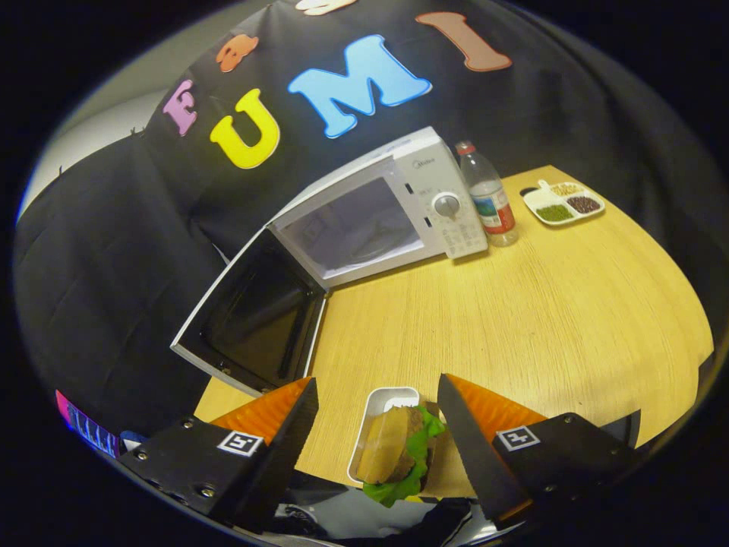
<question>depth from camera for the spot at <193, 163>
Answer in millimetres. No need to be exact. Number only.</question>
<answer>769</answer>
<question>depth from camera for the little divided dish seen at <563, 203>
Answer in millimetres. No need to be exact. Number only.</question>
<answer>355</answer>
<question>depth from camera for the wooden table seen at <528, 303>
Answer in millimetres. No need to be exact. Number only.</question>
<answer>281</answer>
<question>depth from camera for the small white tray seen at <381, 403>
Answer in millimetres. No need to be exact. Number only.</question>
<answer>263</answer>
<question>depth from camera for the spot at <298, 235>
Answer in millimetres. No need to be exact. Number only.</question>
<answer>508</answer>
<question>depth from camera for the spot at <231, 224>
Answer in millimetres. No need to be exact. Number only.</question>
<answer>947</answer>
<question>Given the spot at <375, 283> and the spot at <231, 135>, return the one farther from the camera.</question>
<answer>spot at <231, 135></answer>
